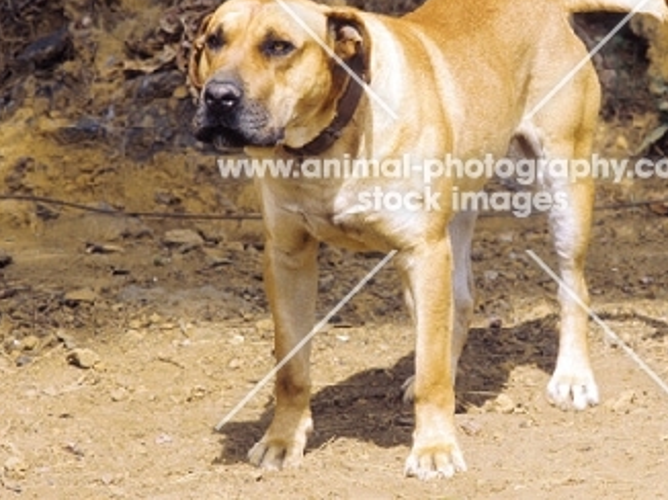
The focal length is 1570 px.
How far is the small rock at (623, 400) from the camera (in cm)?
617.6
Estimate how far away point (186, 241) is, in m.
7.953
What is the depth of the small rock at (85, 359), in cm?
645.3
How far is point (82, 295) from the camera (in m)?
7.053
